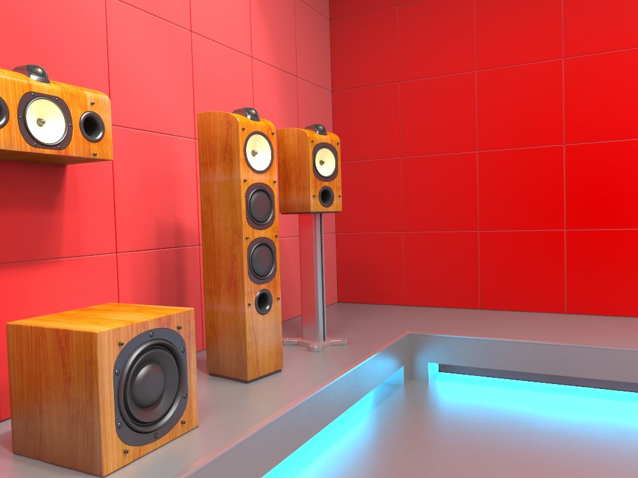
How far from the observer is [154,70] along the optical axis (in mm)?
2361

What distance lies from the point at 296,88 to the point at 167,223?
1.44 m

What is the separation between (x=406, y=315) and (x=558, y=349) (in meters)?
1.00

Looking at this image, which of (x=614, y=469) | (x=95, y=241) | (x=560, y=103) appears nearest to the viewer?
(x=614, y=469)

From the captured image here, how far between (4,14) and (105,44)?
0.40 m

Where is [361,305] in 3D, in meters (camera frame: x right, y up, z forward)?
(0.29, -0.46, 3.81)

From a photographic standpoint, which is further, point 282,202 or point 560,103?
point 560,103

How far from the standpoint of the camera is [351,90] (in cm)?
383

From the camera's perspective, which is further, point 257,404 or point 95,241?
point 95,241

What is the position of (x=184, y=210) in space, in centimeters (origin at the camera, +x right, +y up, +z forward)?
(-61, 13, 252)

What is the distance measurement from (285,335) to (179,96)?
1.31 metres

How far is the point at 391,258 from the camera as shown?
148 inches

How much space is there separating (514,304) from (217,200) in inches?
83.6

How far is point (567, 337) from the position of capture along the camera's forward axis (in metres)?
2.67

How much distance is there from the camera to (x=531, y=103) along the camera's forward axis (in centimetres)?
331

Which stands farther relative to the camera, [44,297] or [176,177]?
[176,177]

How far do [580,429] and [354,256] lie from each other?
197cm

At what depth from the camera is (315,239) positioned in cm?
261

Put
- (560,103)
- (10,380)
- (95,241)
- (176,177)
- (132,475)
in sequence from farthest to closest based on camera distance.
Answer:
(560,103) > (176,177) > (95,241) > (10,380) > (132,475)

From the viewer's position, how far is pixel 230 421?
1701 millimetres

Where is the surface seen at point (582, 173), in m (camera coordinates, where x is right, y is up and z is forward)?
(1.53, 0.38, 3.20)

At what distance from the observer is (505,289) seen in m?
3.43

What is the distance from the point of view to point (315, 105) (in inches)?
145
